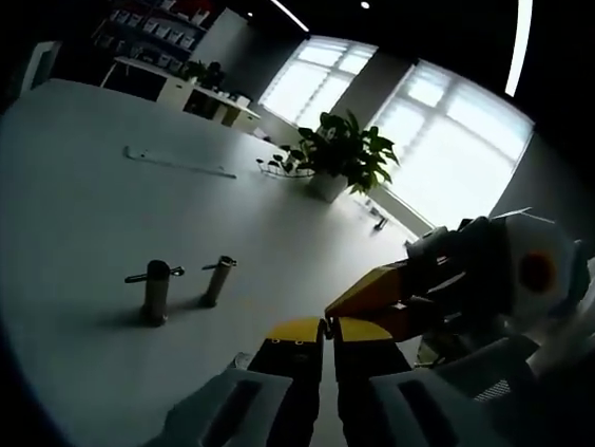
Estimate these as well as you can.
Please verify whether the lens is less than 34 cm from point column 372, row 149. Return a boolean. false
